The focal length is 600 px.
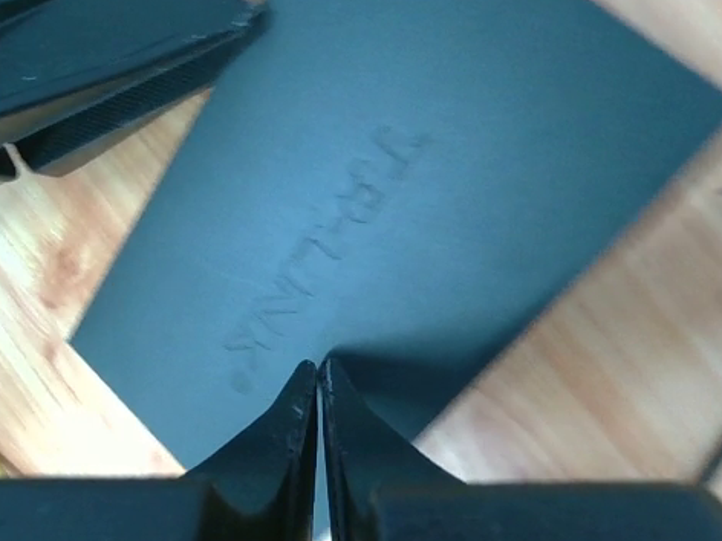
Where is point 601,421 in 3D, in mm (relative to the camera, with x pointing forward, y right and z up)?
(153, 61, -38)

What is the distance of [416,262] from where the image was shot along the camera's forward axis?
0.451ft

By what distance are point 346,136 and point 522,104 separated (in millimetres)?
39

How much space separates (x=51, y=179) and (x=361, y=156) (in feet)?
0.427

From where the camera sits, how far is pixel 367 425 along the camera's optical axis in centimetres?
9.9

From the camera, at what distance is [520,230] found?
12.9 centimetres

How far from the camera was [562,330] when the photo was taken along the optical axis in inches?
6.04

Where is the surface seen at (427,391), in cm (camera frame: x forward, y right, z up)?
(14.1, 1.6, -2.9)

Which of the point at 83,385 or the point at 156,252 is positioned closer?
the point at 156,252

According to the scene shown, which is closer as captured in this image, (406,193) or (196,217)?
(406,193)

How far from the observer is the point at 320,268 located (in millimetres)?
146

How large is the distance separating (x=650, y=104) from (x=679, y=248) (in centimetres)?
4.1

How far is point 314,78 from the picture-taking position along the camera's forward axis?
140 millimetres

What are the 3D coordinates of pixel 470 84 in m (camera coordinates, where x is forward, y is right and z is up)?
(0.128, 0.023, 0.039)

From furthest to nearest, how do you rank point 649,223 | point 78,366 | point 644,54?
point 78,366, point 649,223, point 644,54

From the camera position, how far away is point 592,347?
15.1 cm

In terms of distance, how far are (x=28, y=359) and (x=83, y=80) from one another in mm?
140

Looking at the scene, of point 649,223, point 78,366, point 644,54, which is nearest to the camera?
point 644,54

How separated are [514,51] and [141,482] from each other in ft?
0.381

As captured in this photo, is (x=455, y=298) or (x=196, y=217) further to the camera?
(x=196, y=217)

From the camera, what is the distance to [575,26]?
0.120 m

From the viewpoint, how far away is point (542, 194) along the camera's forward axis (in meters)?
0.126

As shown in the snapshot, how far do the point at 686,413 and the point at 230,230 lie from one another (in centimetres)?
12.2
